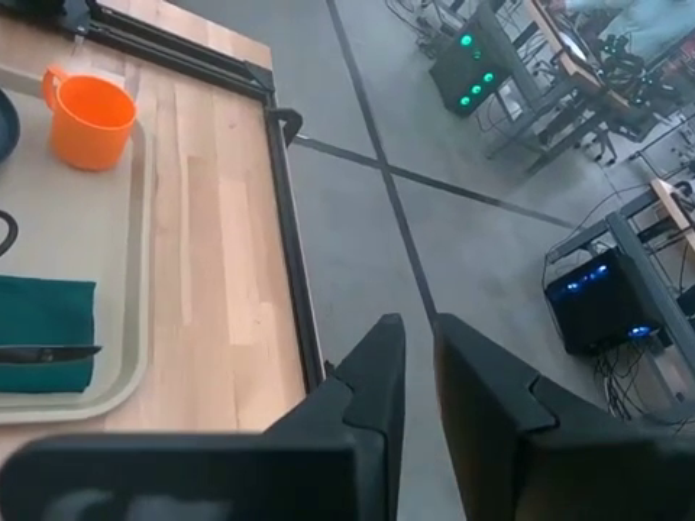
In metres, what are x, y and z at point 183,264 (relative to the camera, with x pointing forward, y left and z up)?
(0.637, 0.222, -0.005)

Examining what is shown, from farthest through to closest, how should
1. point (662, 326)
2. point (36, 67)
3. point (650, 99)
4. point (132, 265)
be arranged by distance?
point (650, 99)
point (662, 326)
point (36, 67)
point (132, 265)

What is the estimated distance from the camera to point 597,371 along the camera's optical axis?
9.943 feet

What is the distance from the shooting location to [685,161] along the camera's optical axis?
4.11 meters

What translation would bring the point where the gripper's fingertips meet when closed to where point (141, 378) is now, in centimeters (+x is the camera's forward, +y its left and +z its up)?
(40.3, 23.8, -11.0)

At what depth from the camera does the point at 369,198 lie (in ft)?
8.43

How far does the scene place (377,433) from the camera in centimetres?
6.1

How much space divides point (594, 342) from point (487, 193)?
1.27 m

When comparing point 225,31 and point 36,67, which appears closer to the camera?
point 36,67

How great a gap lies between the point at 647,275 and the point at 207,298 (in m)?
2.86

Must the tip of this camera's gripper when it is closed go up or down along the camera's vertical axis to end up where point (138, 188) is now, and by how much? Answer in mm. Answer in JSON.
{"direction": "up", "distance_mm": 116}

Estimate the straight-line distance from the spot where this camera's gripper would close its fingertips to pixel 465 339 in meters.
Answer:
0.02

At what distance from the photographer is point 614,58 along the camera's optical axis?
3.25 m

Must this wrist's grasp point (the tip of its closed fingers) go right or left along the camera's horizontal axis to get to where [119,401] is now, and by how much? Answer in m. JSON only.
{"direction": "left", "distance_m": 0.250}

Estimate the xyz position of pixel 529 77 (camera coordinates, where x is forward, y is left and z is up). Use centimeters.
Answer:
(337.7, -134.7, 135.8)

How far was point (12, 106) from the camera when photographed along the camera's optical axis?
1.908 feet

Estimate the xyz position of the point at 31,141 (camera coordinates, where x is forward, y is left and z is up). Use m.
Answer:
(0.599, 0.401, 0.152)

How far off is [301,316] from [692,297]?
2.95 m

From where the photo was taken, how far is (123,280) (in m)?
0.57

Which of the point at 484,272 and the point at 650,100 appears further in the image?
the point at 650,100

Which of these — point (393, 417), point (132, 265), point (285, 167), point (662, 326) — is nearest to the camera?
point (393, 417)

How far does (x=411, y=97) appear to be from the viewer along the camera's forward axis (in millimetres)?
3528

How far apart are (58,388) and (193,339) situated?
0.15m

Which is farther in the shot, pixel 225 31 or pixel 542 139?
pixel 542 139

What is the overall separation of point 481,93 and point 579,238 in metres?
1.38

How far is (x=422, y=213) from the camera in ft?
9.13

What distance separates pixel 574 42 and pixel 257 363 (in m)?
3.45
